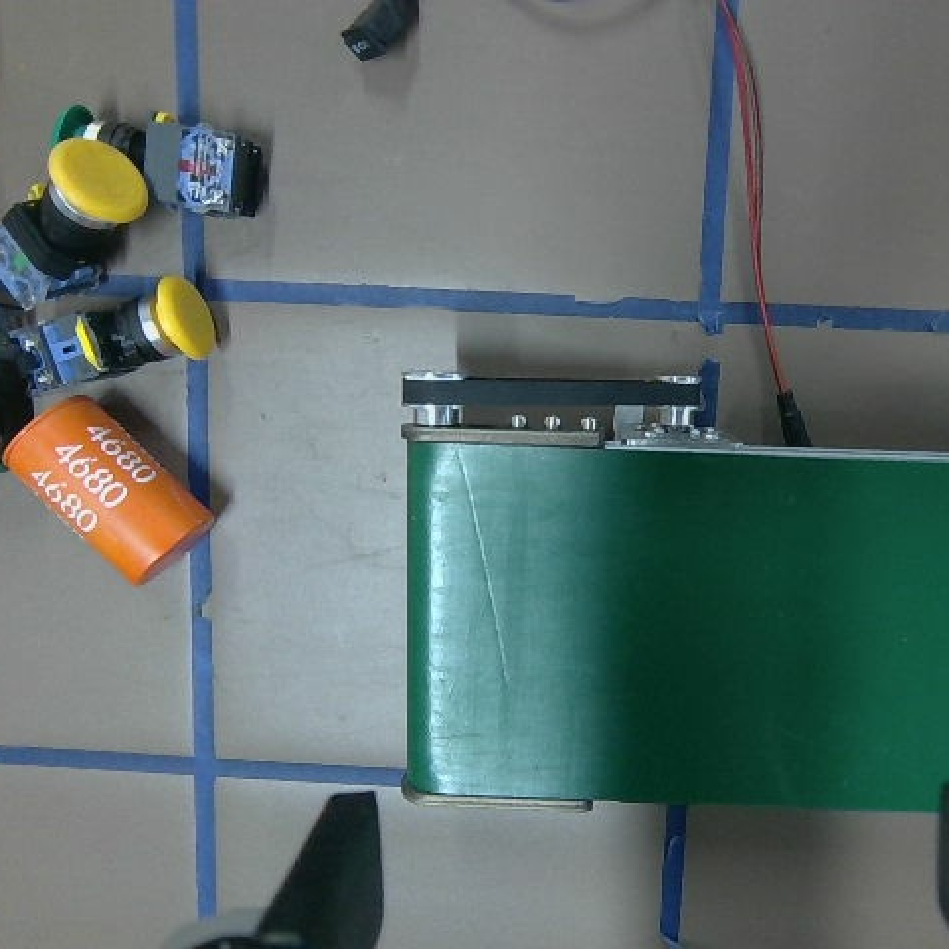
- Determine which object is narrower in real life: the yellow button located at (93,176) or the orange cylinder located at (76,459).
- the yellow button
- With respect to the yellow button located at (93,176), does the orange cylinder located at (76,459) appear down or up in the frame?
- down
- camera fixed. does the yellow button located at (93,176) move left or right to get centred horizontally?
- right
